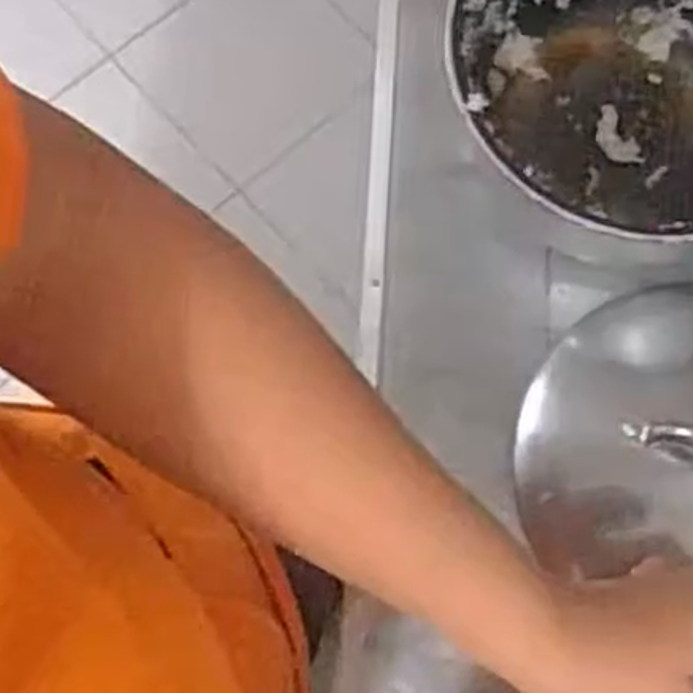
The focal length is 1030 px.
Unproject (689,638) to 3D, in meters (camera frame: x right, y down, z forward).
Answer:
(0.147, 0.125, 0.440)

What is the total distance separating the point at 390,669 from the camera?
2.005ft

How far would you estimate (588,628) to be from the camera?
44.8 cm

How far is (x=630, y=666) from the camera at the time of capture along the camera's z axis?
1.437ft

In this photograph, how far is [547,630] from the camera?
1.459 feet

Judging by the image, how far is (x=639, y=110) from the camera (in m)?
0.668

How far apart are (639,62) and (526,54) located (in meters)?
0.082

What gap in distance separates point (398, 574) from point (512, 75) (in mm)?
368

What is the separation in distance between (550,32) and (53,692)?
1.729 feet

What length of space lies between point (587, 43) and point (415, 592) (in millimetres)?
416

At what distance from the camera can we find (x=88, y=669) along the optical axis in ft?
1.039

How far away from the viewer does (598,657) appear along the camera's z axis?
17.38 inches

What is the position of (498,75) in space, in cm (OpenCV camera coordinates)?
(10.0, -18.0, 66.8)

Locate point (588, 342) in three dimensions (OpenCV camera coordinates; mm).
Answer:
(159, -2, 664)

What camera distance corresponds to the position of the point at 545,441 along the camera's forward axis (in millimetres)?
700

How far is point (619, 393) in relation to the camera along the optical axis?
26.45 inches
